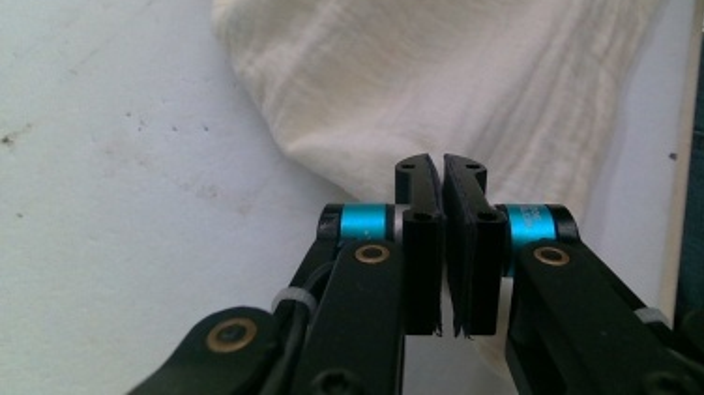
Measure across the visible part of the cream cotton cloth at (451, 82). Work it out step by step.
Physical size ≈ 16.1 cm
Edges: (242, 82), (622, 82)
Apparent size = 622 - 242 = 380 px
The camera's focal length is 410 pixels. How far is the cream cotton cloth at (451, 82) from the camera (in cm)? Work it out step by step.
Depth = focal length · physical size / apparent size = 410 · 16.1 / 380 = 17.4 cm
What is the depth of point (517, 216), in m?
0.08
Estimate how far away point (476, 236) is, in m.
0.08
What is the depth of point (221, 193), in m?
0.15
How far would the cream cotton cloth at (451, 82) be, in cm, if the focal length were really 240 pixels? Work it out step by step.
Depth = focal length · physical size / apparent size = 240 · 16.1 / 380 = 10.2 cm
